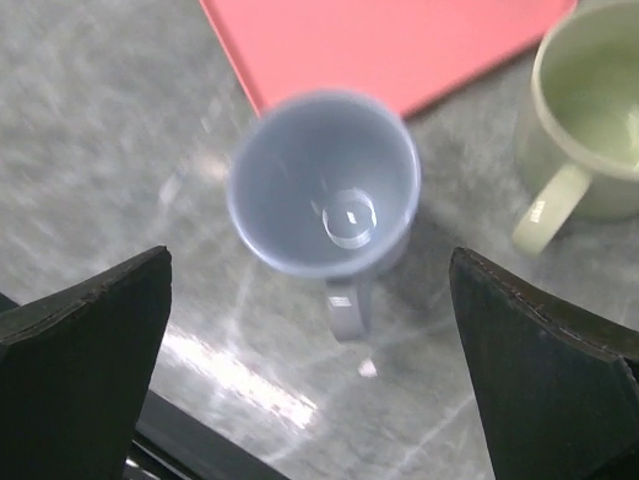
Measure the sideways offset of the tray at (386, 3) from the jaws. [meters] right by 0.045
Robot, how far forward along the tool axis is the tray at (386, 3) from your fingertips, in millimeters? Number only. 241
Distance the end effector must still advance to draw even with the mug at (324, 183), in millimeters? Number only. 98
